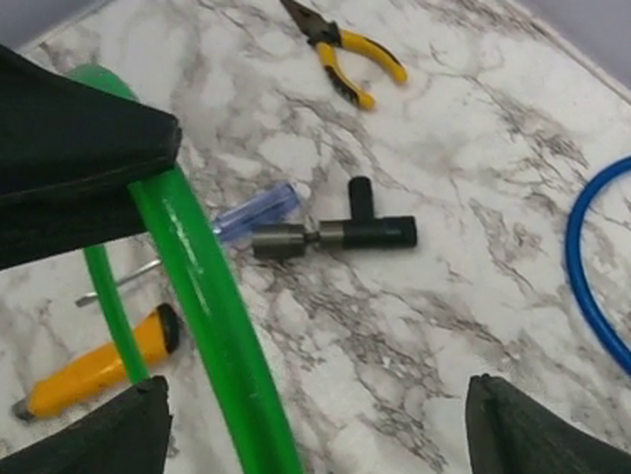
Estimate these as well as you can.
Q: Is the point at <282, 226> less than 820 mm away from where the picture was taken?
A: yes
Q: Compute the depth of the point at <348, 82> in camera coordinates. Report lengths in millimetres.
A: 591 mm
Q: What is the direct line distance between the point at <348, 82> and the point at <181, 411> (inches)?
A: 12 in
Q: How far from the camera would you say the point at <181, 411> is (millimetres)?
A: 483 mm
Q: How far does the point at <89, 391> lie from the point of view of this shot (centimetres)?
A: 49 cm
